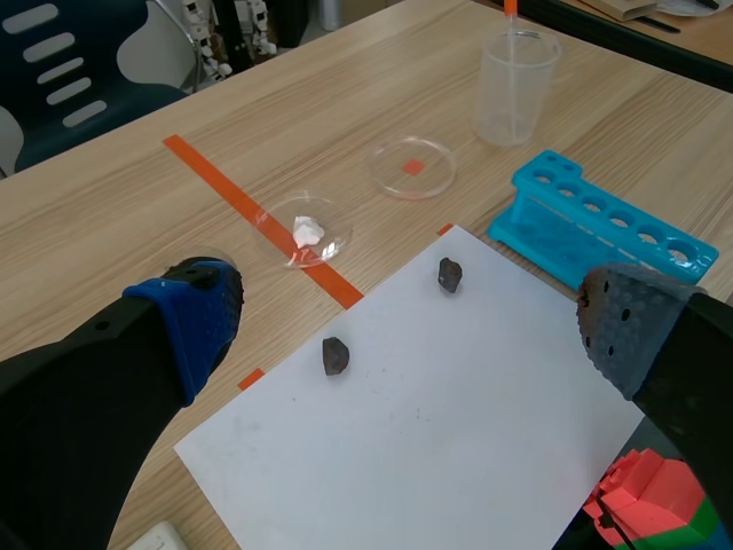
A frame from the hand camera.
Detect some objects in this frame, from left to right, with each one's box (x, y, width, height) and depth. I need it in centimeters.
1. dark blue chair: [0, 0, 187, 172], 101.0 cm
2. white paper sheet: [176, 228, 465, 322], 32.0 cm
3. clear petri dish: [254, 190, 99, 78], 42.9 cm
4. white crumpled piece: [293, 217, 32, 32], 40.6 cm
5. dark brown stone: [323, 337, 26, 39], 32.5 cm
6. clear petri dish: [368, 136, 88, 63], 47.8 cm
7. dark brown stone: [438, 258, 25, 35], 36.8 cm
8. clear plastic cup: [474, 29, 87, 118], 41.7 cm
9. blue test tube rack: [488, 150, 231, 139], 40.2 cm

